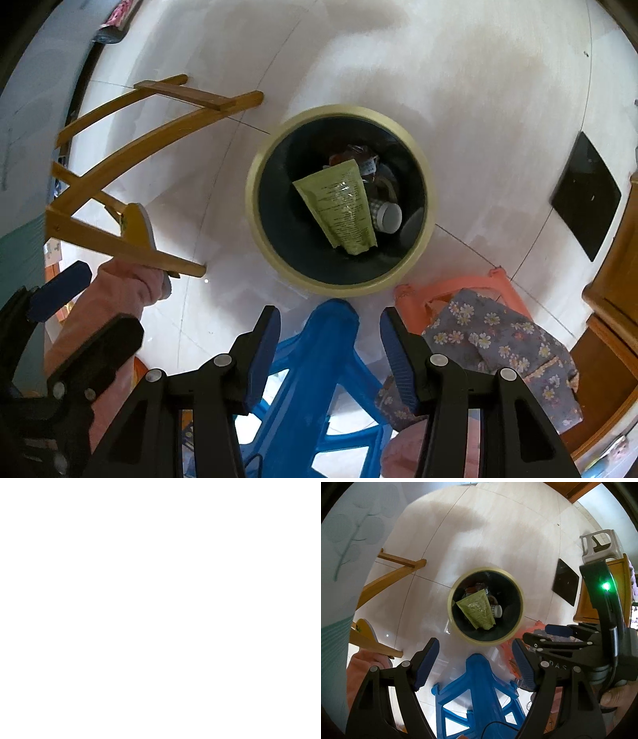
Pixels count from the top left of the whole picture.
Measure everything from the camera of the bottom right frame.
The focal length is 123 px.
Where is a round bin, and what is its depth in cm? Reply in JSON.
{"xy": [485, 642], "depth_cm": 36.6}
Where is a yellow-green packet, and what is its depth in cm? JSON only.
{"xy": [477, 610], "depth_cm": 47.2}
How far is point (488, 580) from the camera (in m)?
0.476
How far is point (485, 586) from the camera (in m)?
0.519
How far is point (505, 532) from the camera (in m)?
0.627
